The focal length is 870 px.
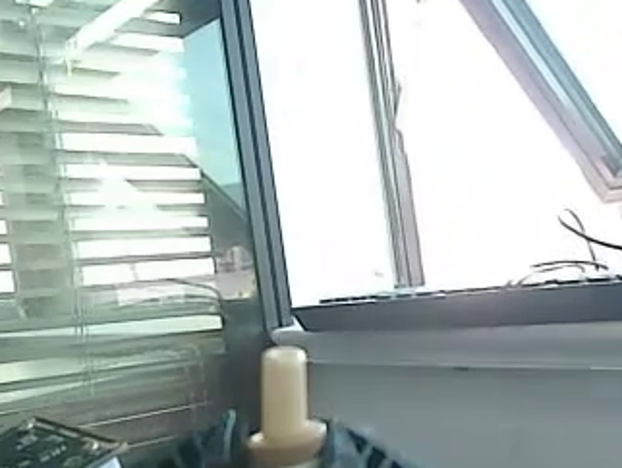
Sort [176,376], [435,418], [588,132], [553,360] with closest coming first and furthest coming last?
1. [553,360]
2. [435,418]
3. [176,376]
4. [588,132]

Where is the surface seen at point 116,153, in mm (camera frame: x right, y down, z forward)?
(-167, -69, 760)

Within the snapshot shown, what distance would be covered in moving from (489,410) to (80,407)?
0.333 meters

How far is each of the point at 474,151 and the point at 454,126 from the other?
3.7 cm

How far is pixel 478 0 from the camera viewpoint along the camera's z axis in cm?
93.5

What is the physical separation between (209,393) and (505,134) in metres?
0.448

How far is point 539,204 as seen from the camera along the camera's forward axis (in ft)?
3.261

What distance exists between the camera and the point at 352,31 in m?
0.862

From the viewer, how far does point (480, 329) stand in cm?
56.6

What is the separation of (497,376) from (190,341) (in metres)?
0.294

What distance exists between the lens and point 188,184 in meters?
0.793

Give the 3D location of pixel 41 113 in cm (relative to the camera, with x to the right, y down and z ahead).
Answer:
(-22.1, -9.9, 73.0)

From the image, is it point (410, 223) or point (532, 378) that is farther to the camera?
point (410, 223)

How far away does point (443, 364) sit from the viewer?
605 millimetres

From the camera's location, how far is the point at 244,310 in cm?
77.4

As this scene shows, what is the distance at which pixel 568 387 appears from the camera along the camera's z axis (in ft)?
1.814

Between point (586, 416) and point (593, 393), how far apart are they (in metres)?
0.018

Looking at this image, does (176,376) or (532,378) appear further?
(176,376)

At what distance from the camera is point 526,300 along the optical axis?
53.1 cm

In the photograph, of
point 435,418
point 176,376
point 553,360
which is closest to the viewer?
point 553,360

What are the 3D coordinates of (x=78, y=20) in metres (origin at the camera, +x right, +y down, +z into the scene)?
(-0.197, -0.180, 0.756)

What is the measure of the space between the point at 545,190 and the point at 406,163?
0.704ft
